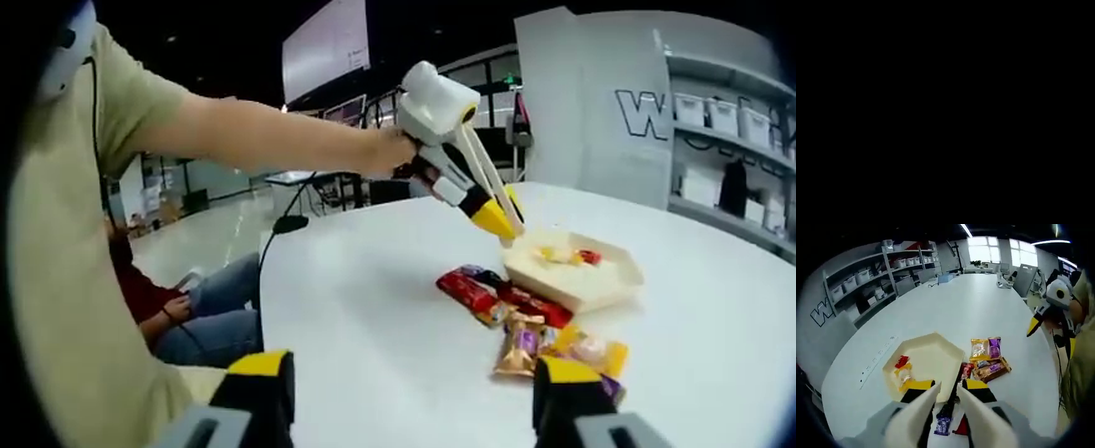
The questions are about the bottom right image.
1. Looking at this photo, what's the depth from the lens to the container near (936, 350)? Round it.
about 27 cm
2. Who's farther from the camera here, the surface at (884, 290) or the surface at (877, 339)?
the surface at (884, 290)
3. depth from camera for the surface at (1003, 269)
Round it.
about 308 cm
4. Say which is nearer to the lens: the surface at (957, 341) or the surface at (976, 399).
the surface at (976, 399)
